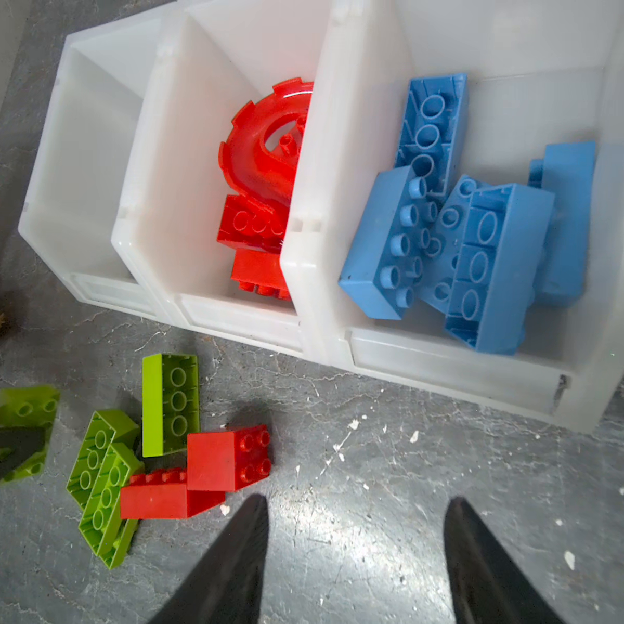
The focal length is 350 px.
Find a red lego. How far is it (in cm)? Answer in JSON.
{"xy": [228, 456], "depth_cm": 20.4}
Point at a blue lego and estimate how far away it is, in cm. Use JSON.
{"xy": [384, 267], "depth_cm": 15.0}
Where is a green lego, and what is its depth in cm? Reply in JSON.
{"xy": [168, 371], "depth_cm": 24.4}
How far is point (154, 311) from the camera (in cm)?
23.3
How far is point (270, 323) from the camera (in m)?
0.192
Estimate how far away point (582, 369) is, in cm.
12.5
